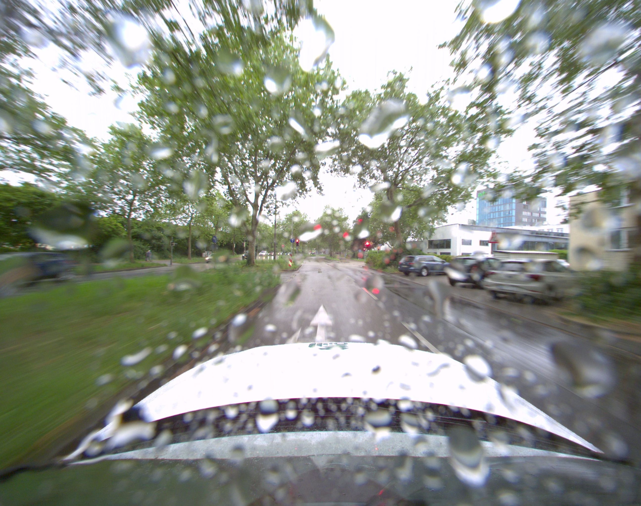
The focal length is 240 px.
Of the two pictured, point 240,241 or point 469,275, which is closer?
point 469,275

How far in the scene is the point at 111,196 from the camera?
81.8 feet

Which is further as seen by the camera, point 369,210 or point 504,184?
point 369,210

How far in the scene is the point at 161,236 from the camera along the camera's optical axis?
37522 mm

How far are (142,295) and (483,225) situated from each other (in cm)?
7152

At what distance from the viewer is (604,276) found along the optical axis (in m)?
6.56

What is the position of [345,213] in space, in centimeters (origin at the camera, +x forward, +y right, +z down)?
(6790, 567, -1060)

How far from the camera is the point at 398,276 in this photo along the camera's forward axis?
53.6ft

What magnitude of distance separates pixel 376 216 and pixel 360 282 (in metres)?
43.3

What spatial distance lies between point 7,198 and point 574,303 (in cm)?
3356

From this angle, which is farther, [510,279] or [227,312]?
[510,279]

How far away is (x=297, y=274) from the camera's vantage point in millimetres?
17045

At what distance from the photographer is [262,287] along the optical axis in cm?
807

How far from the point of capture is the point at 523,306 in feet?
24.3

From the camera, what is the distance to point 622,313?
5.52 m

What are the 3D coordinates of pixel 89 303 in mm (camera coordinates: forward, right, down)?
(5470, -5374, 1163)

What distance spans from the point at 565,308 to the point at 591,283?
898 millimetres

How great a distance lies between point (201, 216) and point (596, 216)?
41680 mm

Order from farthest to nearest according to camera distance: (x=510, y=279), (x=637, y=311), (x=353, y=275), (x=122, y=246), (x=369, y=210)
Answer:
(x=369, y=210) → (x=122, y=246) → (x=353, y=275) → (x=510, y=279) → (x=637, y=311)

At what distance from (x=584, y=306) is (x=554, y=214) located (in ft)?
21.7

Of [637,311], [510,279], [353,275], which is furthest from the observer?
[353,275]

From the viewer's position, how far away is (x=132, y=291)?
6.51 meters

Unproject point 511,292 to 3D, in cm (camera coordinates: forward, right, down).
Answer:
(792, 615, 133)
